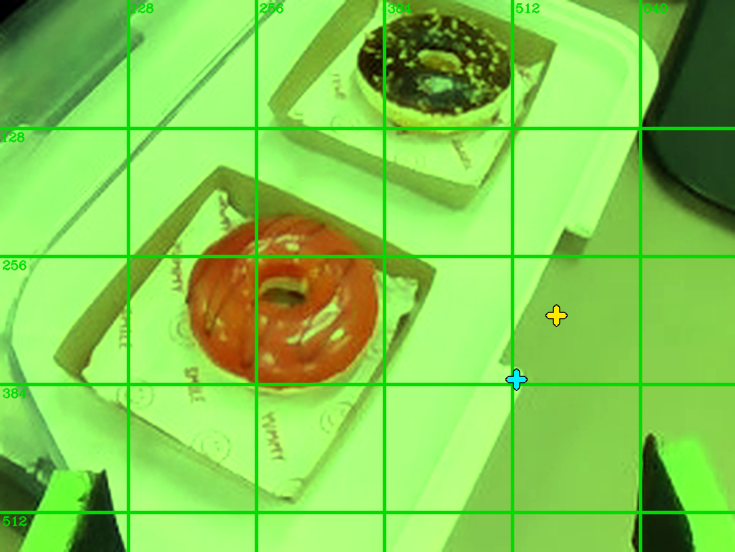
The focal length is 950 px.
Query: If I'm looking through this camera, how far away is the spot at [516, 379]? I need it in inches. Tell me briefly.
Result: 17.6 in from the camera.
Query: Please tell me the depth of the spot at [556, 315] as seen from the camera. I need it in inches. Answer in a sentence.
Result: The camera is 19.8 in from the spot at [556, 315].
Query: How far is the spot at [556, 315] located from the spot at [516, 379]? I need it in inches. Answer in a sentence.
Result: The distance is about 2.8 in.
